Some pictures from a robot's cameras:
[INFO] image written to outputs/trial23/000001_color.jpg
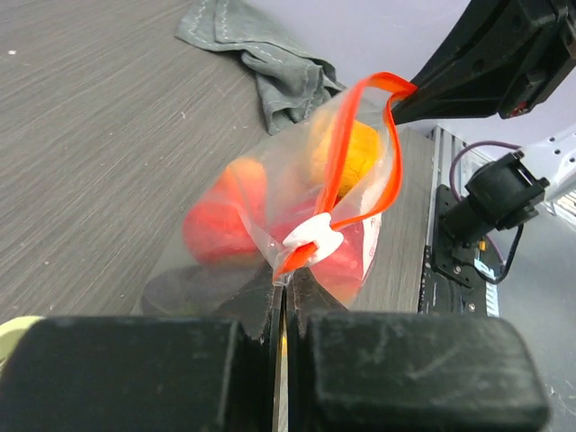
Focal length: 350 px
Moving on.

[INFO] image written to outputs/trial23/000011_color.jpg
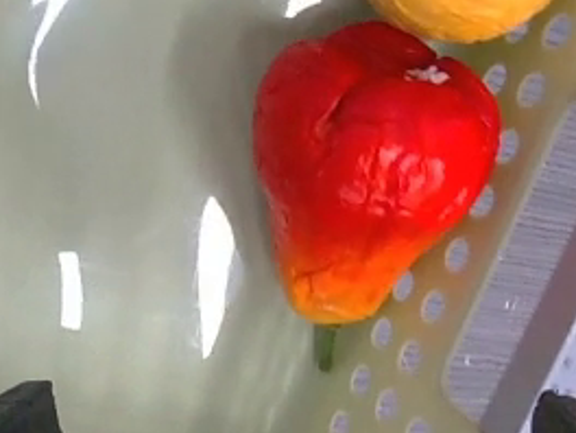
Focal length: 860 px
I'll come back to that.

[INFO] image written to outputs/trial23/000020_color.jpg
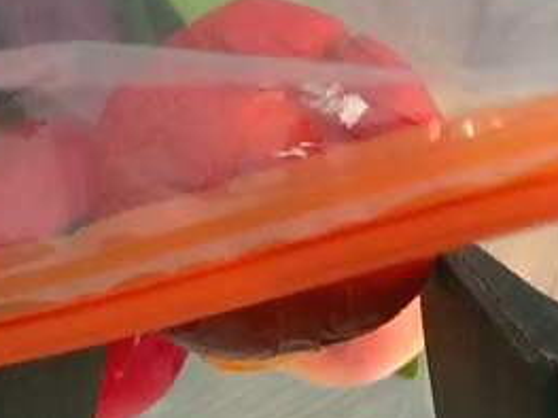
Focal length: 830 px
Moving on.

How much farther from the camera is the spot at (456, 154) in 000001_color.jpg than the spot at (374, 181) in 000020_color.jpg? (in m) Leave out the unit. 0.658
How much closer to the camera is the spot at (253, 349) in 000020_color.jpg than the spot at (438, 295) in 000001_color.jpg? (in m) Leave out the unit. 0.356
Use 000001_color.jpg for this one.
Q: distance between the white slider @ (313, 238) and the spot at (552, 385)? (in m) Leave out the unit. 0.529
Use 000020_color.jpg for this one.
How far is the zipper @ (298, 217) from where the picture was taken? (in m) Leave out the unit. 0.081
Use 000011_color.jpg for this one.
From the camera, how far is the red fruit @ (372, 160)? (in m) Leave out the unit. 0.184
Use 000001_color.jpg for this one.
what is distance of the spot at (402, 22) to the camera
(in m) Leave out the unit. 0.671
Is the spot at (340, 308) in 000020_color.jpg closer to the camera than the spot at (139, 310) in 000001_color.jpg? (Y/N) Y
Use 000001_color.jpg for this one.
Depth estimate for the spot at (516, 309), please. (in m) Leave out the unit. 0.530
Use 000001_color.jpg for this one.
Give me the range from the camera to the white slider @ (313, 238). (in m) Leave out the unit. 0.131
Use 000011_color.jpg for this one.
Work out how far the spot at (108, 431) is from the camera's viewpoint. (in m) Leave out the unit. 0.236
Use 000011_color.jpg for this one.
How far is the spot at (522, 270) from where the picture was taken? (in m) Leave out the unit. 0.195
